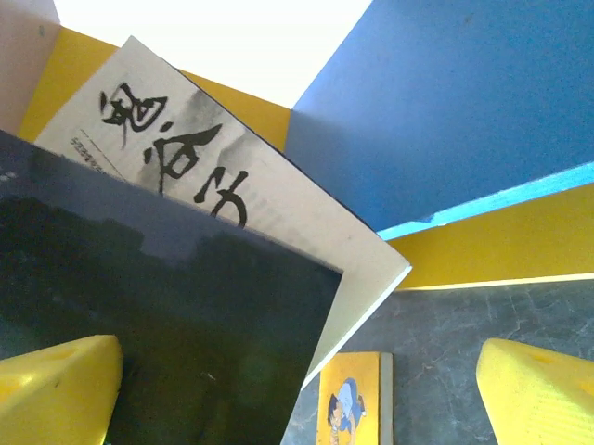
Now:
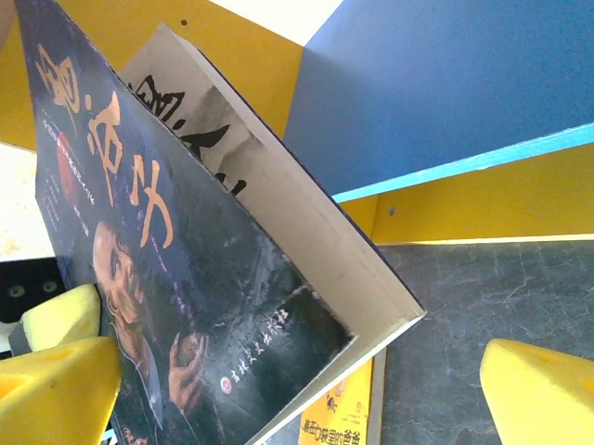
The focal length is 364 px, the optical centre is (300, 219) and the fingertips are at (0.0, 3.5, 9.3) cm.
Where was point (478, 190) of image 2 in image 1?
[467, 238]
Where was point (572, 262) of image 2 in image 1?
[559, 303]
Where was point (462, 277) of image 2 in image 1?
[459, 322]
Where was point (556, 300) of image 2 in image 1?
[550, 344]
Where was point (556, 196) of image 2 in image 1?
[536, 238]
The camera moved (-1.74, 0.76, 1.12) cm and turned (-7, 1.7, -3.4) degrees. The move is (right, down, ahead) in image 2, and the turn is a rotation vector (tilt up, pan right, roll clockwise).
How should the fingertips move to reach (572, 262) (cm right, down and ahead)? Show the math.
Same point in image 1: (559, 303)
Lens distortion: small
With the camera's turn undone = (559, 303) rotated by (7, -1.7, 3.4) degrees = (534, 270)
Parallax in x = 534 - 572 = -38 px
Pixels from centre = 534 - 300 = 234 px
Depth = (focal length * move right - pixels from centre * move ahead) / parallax = (364 * (-1.74) - 234 * 1.12) / (-38) = (-633.36 - 262.08) / (-38) = -895.44 / (-38) = 23.6 cm
Right of the camera: about 17.8 cm
Down from the camera: about 2.9 cm
Offset = (right, down, depth) - fingertips = (17.8, 2.9, 23.6) - (0.0, 3.5, 9.3) = (17.8, -0.6, 14.3) cm
Is that point where the fingertips would close? no
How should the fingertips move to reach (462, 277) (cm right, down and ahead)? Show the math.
Same point in image 1: (459, 322)
Lens distortion: small
With the camera's turn undone = (459, 322) rotated by (7, -1.7, 3.4) degrees = (437, 283)
Parallax in x = 437 - 462 = -25 px
Pixels from centre = 437 - 300 = 137 px
Depth = (focal length * move right - pixels from centre * move ahead) / parallax = (364 * (-1.74) - 137 * 1.12) / (-25) = (-633.36 - 153.44) / (-25) = -786.8 / (-25) = 31.5 cm
Right of the camera: about 14.1 cm
Down from the camera: about 5.1 cm
Offset = (right, down, depth) - fingertips = (14.1, 5.1, 31.5) - (0.0, 3.5, 9.3) = (14.1, 1.6, 22.2) cm
Is that point where the fingertips would close? no
